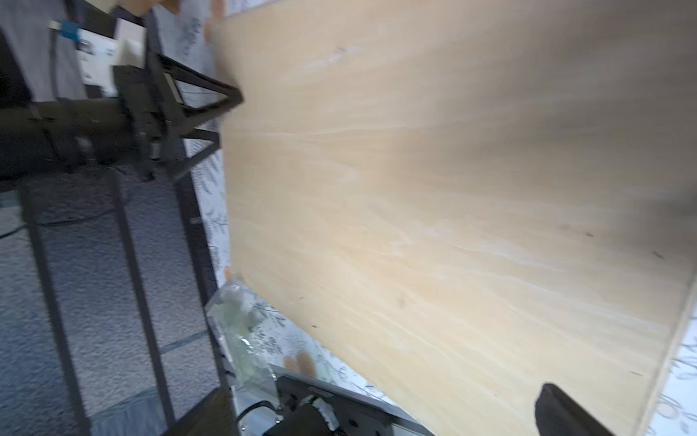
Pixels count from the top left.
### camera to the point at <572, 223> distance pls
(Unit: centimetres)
approx. 14.4 centimetres

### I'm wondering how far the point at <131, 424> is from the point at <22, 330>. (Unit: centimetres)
approx. 18.4 centimetres

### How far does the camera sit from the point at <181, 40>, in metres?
approx. 0.485 metres

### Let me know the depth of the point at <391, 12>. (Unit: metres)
approx. 0.209 metres

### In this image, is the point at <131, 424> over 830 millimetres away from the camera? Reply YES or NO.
NO

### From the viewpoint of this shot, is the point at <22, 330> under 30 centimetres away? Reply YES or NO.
NO

